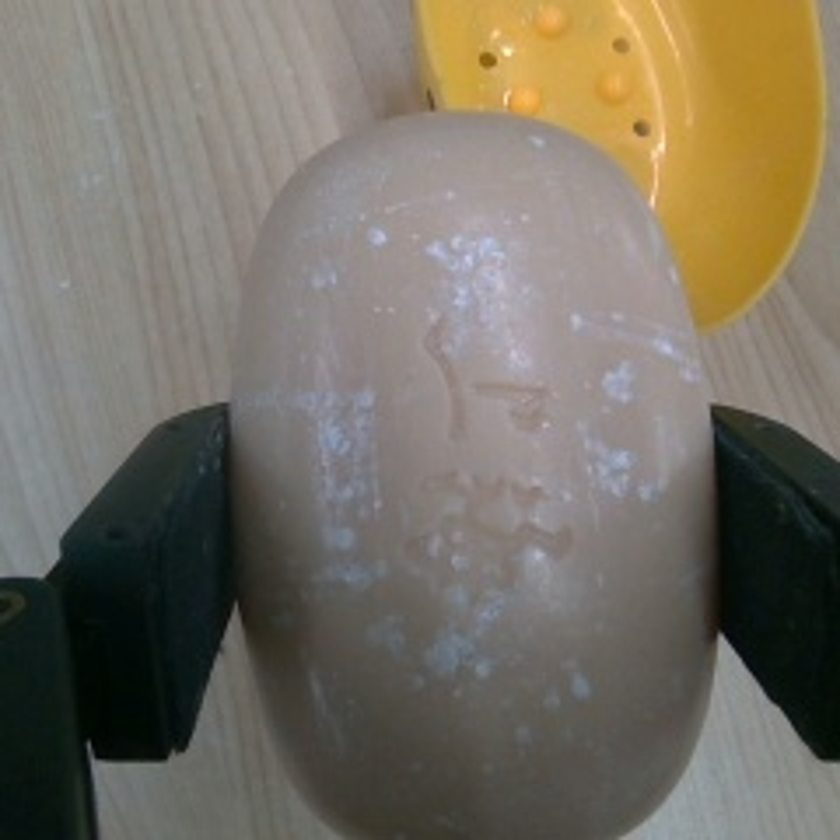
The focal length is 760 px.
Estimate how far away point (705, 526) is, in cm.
7.7
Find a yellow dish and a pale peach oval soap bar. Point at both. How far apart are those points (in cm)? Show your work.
Yellow dish: at (680, 78), depth ≈ 15.7 cm
Pale peach oval soap bar: at (474, 460), depth ≈ 6.9 cm
Difference in the image plane ≈ 9.0 cm
Depth difference = 15.7 - 6.9 = 8.8 cm
Straight-line distance = sqrt(difference in the image plane^2 + depth difference^2) = sqrt(9.0^2 + 8.8^2) = 12.6 cm
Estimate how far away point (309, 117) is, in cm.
19.4
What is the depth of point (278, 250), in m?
0.079
